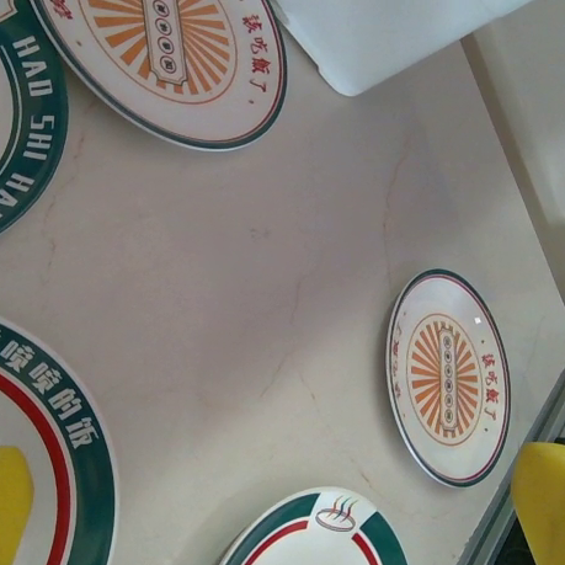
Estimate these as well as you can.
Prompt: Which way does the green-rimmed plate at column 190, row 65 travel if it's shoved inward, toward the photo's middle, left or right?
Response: right

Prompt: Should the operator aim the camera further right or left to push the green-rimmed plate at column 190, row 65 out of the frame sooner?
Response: right

